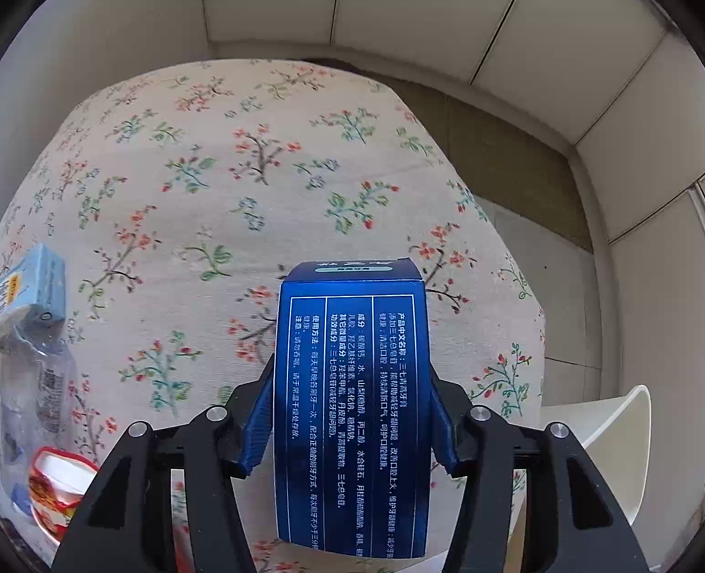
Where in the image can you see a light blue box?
(27, 289)

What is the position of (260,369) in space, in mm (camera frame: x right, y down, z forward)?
(-46, 41, 132)

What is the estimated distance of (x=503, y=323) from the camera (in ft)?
0.52

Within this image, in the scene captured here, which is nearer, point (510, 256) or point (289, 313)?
point (289, 313)

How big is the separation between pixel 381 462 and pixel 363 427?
0.047 feet

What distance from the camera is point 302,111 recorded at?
0.621 ft

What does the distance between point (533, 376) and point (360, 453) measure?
0.13 metres

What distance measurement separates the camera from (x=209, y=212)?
150 millimetres

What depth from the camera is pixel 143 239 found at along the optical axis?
0.14m

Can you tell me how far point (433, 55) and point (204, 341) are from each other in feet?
2.64

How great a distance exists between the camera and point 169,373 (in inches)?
4.80

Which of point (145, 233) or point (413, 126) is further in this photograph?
point (413, 126)

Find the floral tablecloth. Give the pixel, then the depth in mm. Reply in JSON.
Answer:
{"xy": [214, 175], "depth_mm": 157}

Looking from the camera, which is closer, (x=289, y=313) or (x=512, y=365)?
(x=289, y=313)

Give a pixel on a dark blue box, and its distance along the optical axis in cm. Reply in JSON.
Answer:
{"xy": [353, 403], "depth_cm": 9.0}

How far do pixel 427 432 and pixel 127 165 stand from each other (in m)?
0.25

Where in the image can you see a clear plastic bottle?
[40, 381]

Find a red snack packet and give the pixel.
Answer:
[54, 490]

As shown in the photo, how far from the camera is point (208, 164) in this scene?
0.520 feet

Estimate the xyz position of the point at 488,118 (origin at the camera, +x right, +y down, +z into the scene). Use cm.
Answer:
(40.4, -49.9, 65.5)

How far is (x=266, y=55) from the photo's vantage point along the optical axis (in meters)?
0.61

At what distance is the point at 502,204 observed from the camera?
1.778 feet
